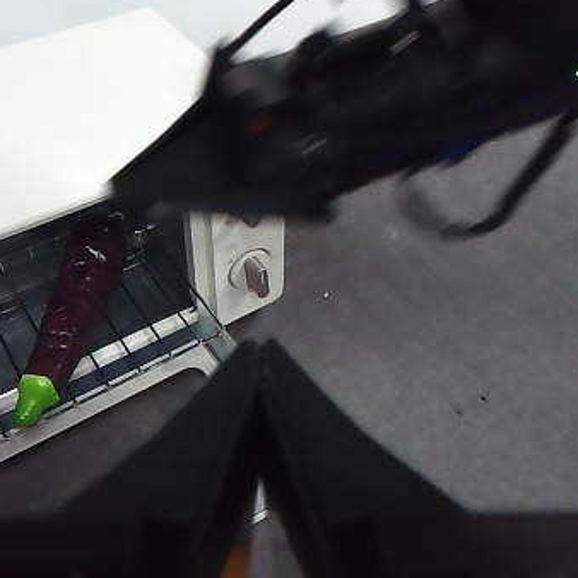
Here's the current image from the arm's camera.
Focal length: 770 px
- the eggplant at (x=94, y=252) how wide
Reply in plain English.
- I'd say 34 mm.
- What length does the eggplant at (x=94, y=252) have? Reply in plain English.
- close to 155 mm
